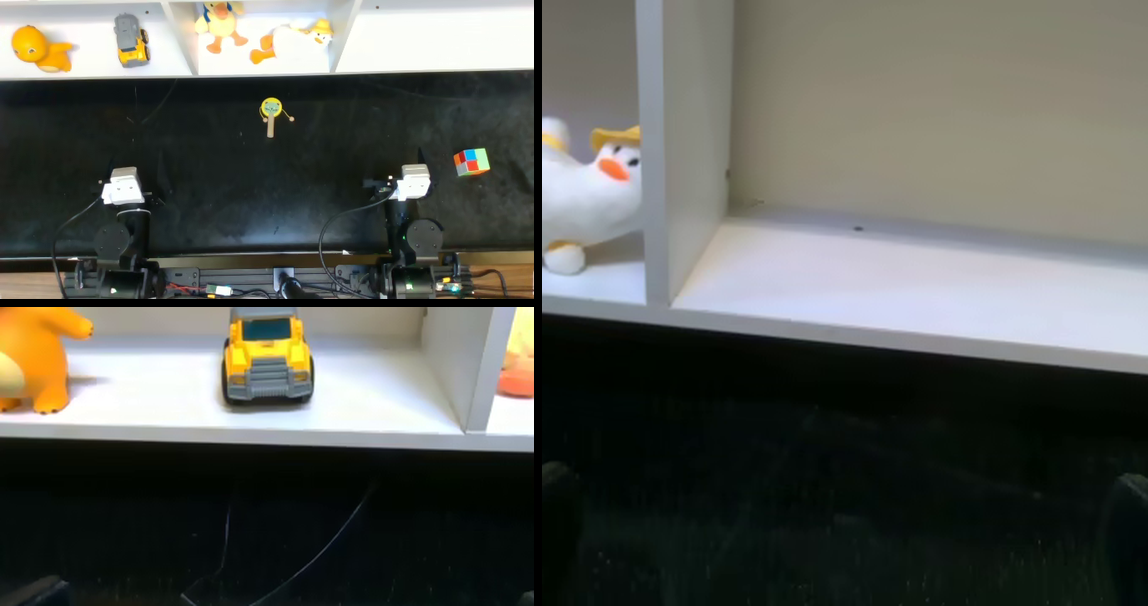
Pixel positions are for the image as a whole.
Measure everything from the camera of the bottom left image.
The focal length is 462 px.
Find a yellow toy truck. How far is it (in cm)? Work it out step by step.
Location: (267, 344)
Opposite edges: (226, 341), (306, 341)
Span in the image = 306 - 226 = 80 px
Physical span ≈ 5.4 cm
Depth = focal length * physical span / span in the image = 462 * 5.4 / 80 = 31.2 cm
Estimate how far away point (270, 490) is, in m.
0.397
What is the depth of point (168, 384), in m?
0.364
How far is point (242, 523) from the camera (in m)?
0.361
